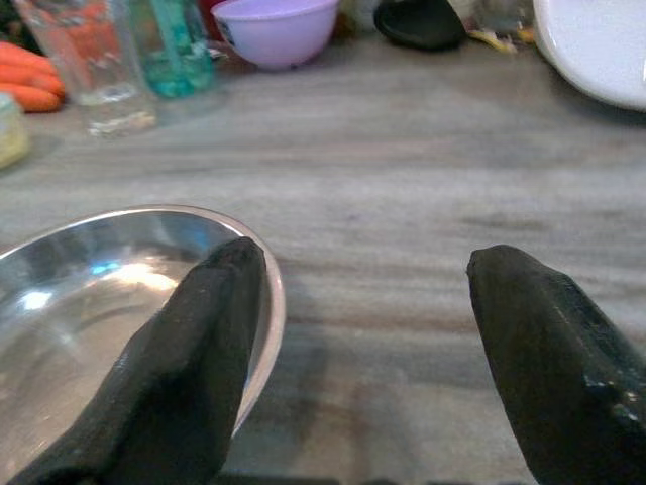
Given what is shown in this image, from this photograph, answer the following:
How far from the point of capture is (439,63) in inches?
16.60

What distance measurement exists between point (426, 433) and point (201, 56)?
1.336ft

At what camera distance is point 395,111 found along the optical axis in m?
0.339

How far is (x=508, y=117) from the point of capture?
310mm

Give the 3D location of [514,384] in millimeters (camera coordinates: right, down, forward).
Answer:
(36, 28, 77)

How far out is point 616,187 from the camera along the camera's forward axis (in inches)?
8.97

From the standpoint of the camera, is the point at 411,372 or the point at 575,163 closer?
the point at 411,372

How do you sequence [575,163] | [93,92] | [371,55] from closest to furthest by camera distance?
1. [575,163]
2. [93,92]
3. [371,55]

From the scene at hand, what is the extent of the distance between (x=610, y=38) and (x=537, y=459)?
30.4 cm

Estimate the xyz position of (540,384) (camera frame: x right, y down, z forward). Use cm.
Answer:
(3.7, 2.5, 6.8)

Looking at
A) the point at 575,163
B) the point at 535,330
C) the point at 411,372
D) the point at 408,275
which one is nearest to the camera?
the point at 535,330

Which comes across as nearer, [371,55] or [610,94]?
[610,94]

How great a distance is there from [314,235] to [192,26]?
299 millimetres

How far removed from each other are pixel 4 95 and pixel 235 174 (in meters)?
0.219

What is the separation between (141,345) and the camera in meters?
0.061

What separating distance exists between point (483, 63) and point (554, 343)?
0.412m

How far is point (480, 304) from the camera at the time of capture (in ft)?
0.316

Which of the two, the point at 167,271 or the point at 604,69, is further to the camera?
the point at 604,69

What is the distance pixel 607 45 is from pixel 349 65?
9.50 inches

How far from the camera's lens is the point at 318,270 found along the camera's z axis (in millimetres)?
199

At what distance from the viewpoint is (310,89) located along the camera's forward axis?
0.397 meters

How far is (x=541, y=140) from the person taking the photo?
27.8cm

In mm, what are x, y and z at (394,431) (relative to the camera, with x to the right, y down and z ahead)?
(23, 65, 135)
